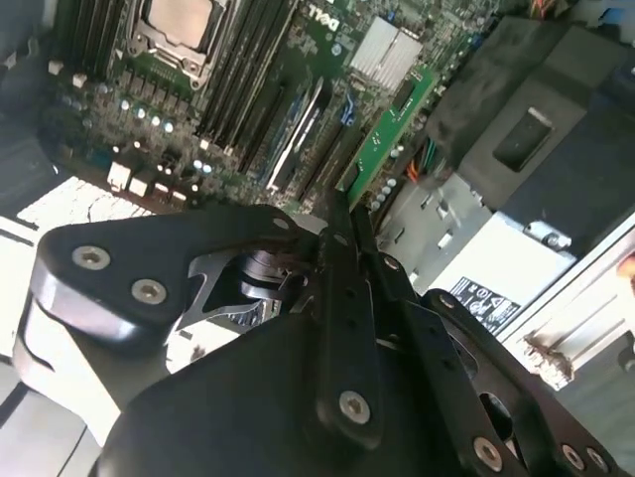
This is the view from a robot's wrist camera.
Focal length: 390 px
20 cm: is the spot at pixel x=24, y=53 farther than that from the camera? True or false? True
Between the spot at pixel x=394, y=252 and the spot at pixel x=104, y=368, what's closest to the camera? The spot at pixel x=104, y=368
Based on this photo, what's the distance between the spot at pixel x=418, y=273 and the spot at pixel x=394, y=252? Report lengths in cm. 5.5 cm
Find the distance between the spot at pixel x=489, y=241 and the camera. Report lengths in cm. 24.2 cm
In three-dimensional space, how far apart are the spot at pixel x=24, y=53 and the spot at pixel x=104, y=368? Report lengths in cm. 35.0 cm
